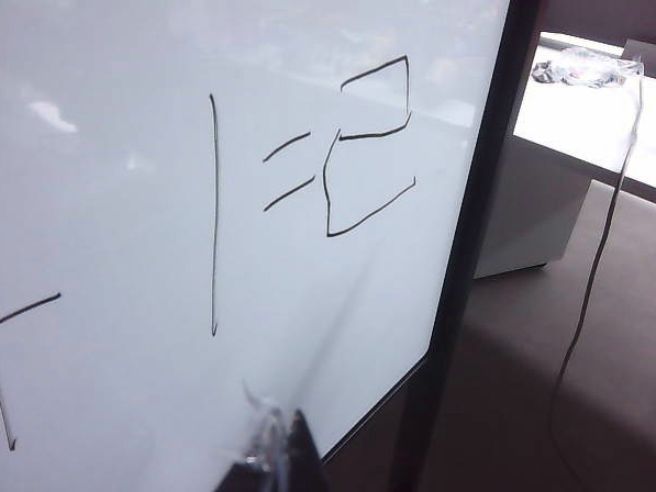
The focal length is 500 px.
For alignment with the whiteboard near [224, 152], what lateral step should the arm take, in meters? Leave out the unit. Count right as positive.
-0.039
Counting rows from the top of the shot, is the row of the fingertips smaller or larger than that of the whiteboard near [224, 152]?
larger
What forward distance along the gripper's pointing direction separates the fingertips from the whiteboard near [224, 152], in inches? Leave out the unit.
5.6
